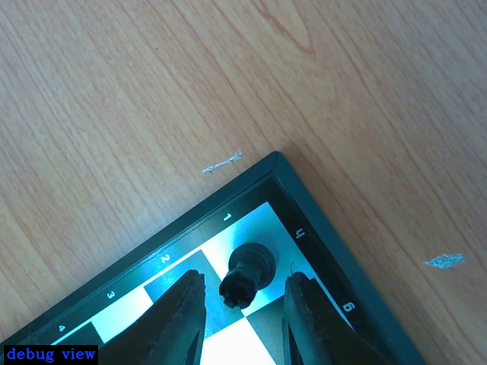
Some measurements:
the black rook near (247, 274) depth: 9.1 centimeters
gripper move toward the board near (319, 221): Right by 2.6 centimeters / up by 1.2 centimeters / forward by 2.0 centimeters
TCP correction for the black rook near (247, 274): Right by 0.0 centimeters / up by 0.7 centimeters
